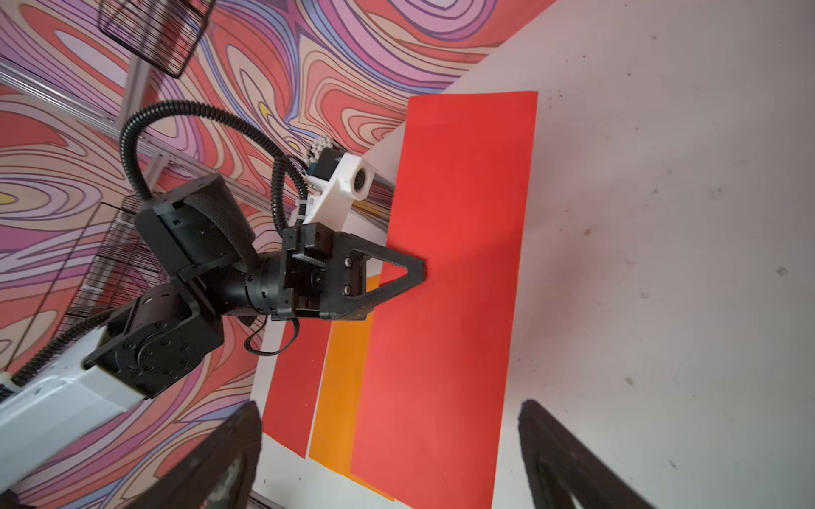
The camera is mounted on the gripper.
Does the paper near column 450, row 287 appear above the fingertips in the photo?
yes
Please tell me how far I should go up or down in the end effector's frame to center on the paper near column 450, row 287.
down: 32 mm
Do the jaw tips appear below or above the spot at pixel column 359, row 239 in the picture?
below
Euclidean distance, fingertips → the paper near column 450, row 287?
134 mm
